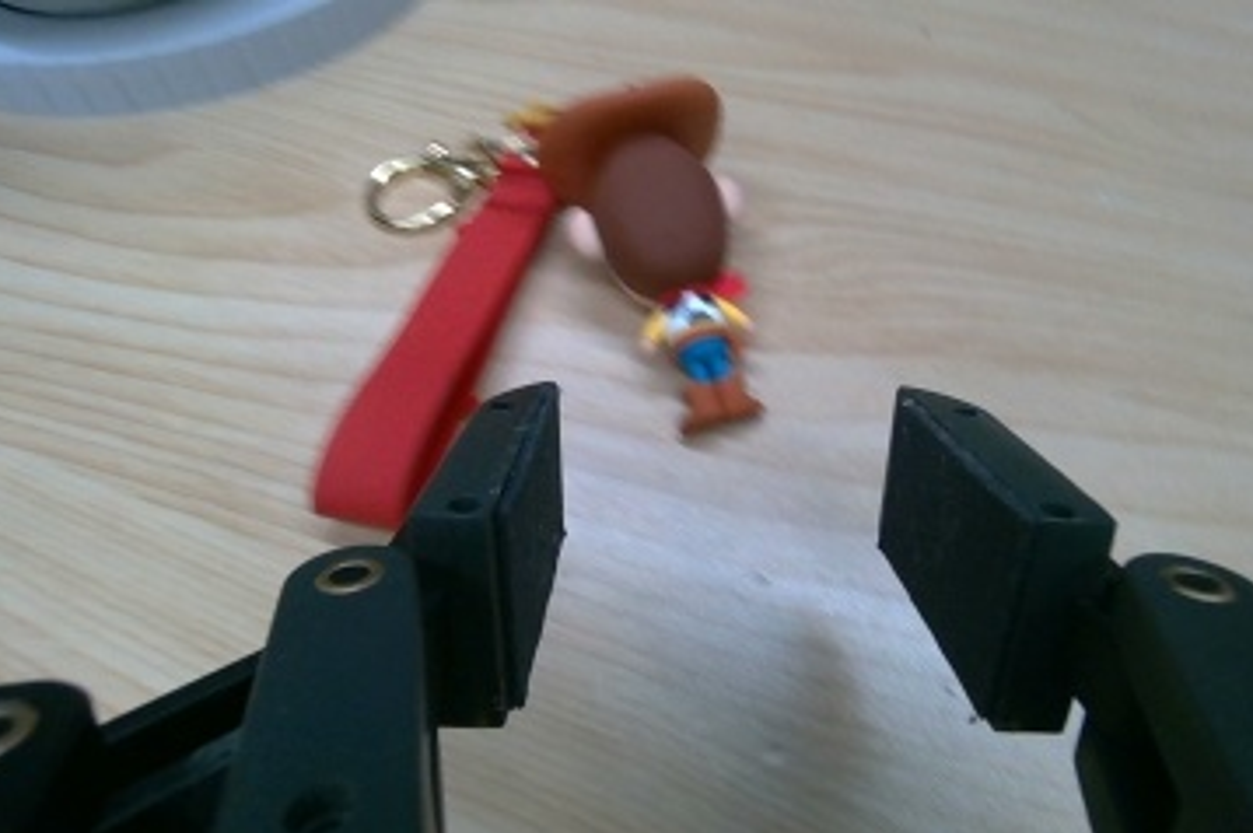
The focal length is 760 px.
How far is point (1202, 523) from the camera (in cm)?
13.5
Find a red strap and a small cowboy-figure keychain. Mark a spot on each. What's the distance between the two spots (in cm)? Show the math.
Red strap: at (414, 400), depth ≈ 13.2 cm
Small cowboy-figure keychain: at (624, 141), depth ≈ 15.1 cm
Gap in the image plane ≈ 6.3 cm
Depth gap = 15.1 − 13.2 = 1.9 cm
Straight-line distance = √(gap in the image plane² + depth gap²) = √(6.3² + 1.9²) = 6.6 cm
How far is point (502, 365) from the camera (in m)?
0.15
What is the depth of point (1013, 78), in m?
0.21
